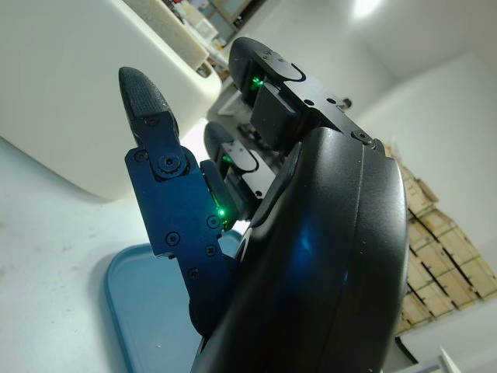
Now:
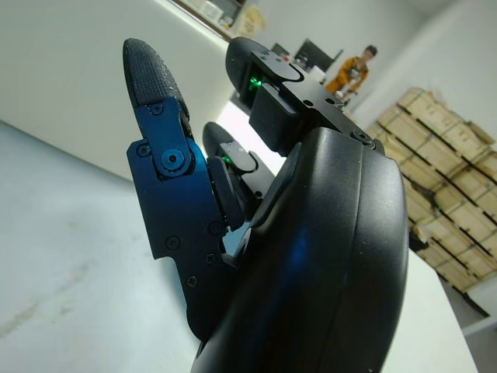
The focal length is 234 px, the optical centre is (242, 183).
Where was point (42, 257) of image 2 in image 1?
out of view
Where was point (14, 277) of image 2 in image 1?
out of view
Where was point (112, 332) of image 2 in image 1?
[19, 347]
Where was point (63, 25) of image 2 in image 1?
[37, 26]
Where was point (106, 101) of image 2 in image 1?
[66, 105]
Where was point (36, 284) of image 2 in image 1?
out of view
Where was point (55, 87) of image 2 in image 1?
[16, 81]
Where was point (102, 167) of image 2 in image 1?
[48, 168]
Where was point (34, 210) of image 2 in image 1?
out of view
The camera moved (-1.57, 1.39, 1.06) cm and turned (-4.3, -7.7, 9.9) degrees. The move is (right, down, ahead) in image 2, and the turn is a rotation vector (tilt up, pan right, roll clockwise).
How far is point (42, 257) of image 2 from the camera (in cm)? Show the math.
Match in image 1: out of view, so can't triangulate
Depth ≈ 17.0 cm
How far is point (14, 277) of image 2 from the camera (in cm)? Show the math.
Match in image 1: out of view, so can't triangulate
Depth ≈ 15.3 cm
